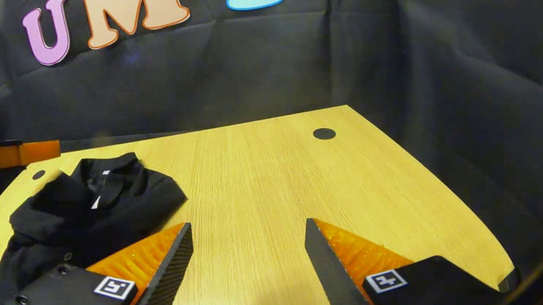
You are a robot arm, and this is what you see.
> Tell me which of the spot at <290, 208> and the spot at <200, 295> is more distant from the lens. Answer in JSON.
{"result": "spot at <290, 208>"}
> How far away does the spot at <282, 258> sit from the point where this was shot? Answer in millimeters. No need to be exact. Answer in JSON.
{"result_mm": 280}
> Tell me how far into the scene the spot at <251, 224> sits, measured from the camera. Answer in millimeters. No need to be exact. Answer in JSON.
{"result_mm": 342}
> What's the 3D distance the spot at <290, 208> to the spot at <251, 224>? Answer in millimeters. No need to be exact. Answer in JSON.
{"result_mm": 66}
